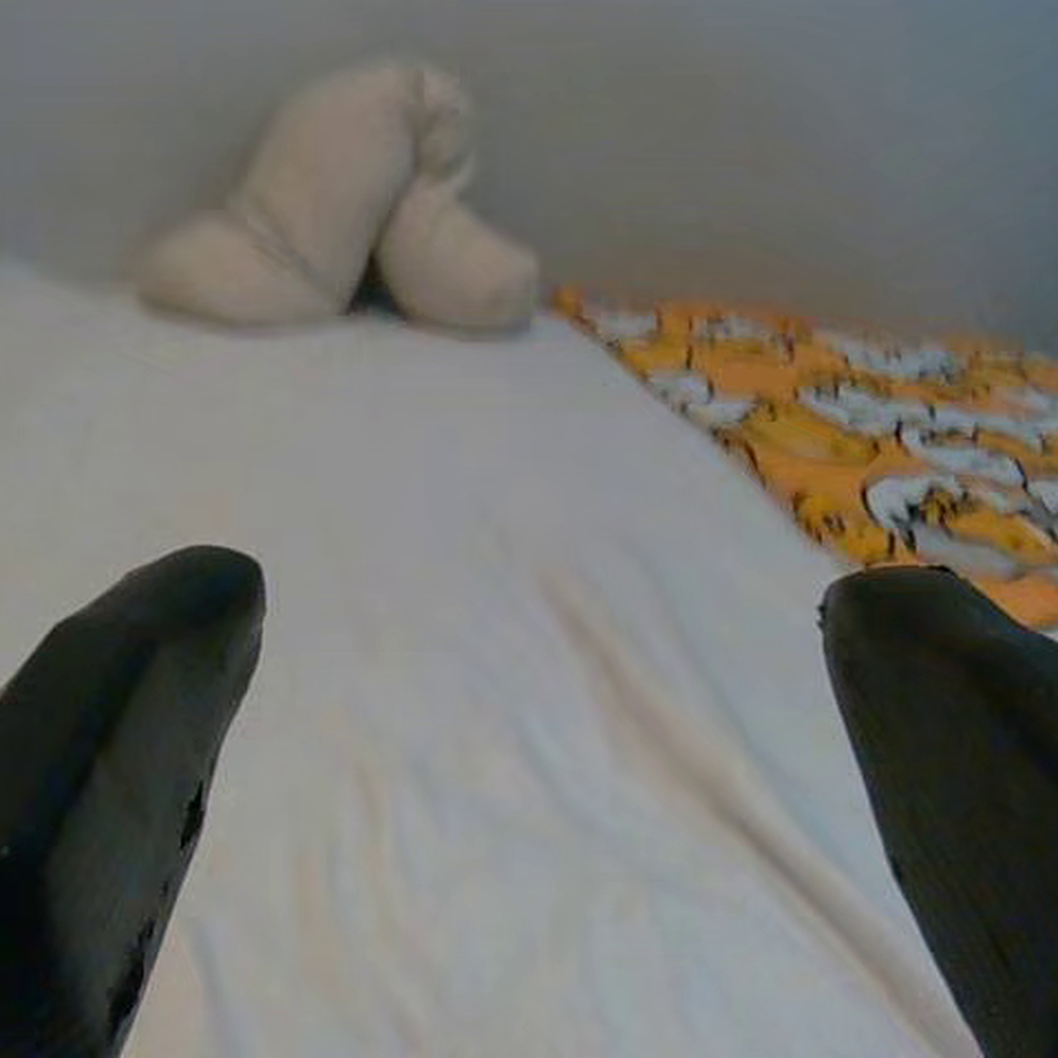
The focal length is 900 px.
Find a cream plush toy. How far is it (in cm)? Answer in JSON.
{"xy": [358, 173], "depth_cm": 99.4}
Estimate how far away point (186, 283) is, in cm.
96.3
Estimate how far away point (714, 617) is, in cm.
54.7
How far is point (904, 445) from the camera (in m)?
0.87
